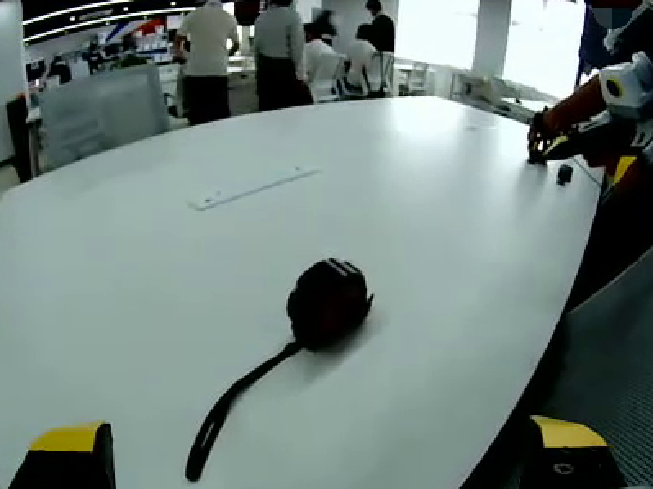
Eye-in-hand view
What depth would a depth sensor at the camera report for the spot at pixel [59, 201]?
I'd estimate 62.8 cm.
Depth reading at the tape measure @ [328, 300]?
Roughly 33.5 cm from the viewpoint.
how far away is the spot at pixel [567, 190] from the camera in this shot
Somewhere near 83.0 cm.
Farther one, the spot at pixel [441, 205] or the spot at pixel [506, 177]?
The spot at pixel [506, 177] is the more distant one.
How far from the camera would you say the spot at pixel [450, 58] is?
It's about 507.2 cm away.
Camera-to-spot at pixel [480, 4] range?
It's 430.1 cm away.
